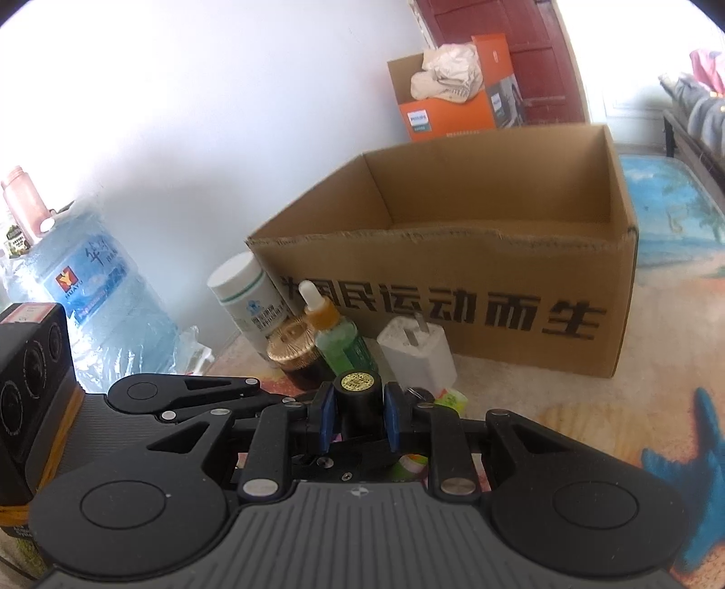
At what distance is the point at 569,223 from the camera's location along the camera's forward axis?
0.31 metres

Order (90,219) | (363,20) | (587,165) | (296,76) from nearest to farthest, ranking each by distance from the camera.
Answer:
(587,165), (90,219), (296,76), (363,20)

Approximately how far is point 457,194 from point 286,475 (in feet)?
1.24

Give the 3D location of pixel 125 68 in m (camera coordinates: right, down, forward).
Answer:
(-0.623, -0.639, 0.560)

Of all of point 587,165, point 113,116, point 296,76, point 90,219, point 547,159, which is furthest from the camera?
point 296,76

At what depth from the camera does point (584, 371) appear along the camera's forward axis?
0.588 ft

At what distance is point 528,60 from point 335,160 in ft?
4.25

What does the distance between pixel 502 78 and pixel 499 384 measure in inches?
54.82

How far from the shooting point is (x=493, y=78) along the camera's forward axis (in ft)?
3.29

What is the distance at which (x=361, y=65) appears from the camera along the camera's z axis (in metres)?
1.17

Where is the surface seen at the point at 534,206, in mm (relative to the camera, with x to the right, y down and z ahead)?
(190, -111, 325)

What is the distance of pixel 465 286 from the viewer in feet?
0.62

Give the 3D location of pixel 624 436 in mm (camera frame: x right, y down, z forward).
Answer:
(154, 75, 142)

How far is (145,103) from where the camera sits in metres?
0.64

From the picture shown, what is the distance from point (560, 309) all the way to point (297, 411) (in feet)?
0.47

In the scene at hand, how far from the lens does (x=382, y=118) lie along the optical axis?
4.290 feet

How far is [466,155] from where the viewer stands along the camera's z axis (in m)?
0.33

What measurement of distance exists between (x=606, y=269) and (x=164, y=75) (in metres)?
1.04

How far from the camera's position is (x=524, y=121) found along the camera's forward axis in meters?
1.26

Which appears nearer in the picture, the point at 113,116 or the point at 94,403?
the point at 94,403

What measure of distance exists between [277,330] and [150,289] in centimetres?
46.8

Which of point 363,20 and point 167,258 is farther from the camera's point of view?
point 363,20

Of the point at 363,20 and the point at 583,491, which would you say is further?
the point at 363,20
